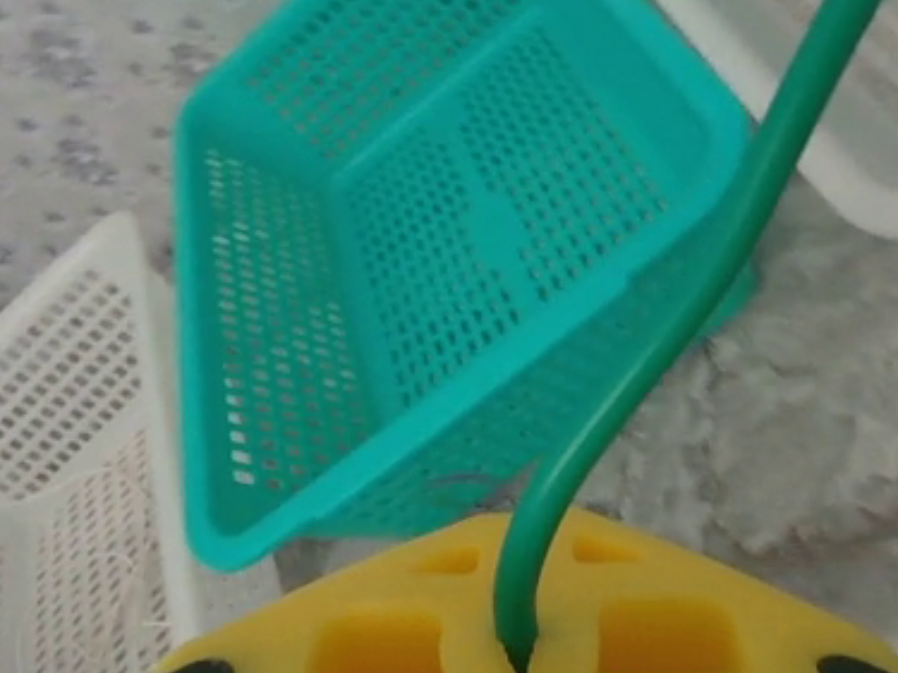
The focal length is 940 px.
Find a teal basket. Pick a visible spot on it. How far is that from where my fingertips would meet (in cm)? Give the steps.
Where the fingertips would meet: pixel (523, 556), depth ≈ 9.3 cm
Teal basket: pixel (449, 178), depth ≈ 55.6 cm
Ahead = object depth − fingertip depth = 55.6 − 9.3 = 46.3 cm
Right of the fingertips ≈ -3.9 cm
Down from the fingertips ≈ -5.0 cm
Distance = √(ahead² + right² + down²) = √(46.3² + (-3.9)² + (-5.0)²) = 46.7 cm
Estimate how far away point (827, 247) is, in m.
0.383
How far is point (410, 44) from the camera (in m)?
0.596
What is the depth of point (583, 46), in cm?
54.3
